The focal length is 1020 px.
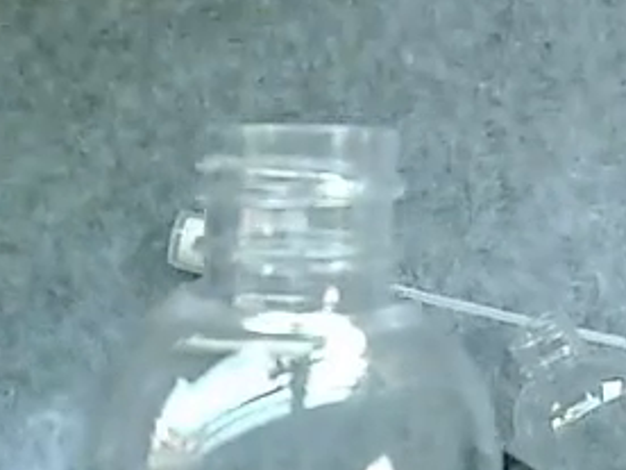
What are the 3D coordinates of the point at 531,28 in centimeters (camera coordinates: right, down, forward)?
(7.0, -6.6, 34.9)

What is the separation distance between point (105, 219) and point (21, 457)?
0.077m

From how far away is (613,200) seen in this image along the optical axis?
0.333 metres

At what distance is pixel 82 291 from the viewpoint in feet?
1.007

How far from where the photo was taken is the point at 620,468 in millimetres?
308

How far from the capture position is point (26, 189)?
315 mm

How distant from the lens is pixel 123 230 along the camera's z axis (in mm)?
314

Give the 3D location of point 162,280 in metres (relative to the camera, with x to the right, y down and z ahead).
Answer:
(-0.046, 0.014, 0.310)

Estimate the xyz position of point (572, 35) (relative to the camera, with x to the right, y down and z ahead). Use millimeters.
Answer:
(83, -63, 350)

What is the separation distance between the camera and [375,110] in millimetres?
335

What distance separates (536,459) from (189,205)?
0.129 m

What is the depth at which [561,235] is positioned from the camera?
1.076ft

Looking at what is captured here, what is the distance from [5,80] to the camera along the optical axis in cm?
32.5

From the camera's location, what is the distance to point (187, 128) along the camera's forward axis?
32.6cm
